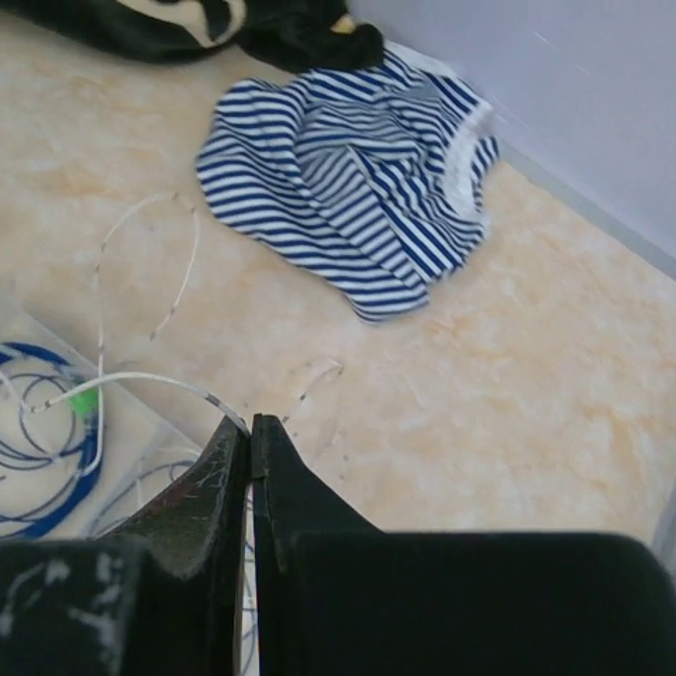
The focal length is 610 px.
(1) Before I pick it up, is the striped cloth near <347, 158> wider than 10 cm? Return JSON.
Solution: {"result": true}
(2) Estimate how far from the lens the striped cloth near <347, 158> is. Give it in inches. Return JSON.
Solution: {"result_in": 18.1}
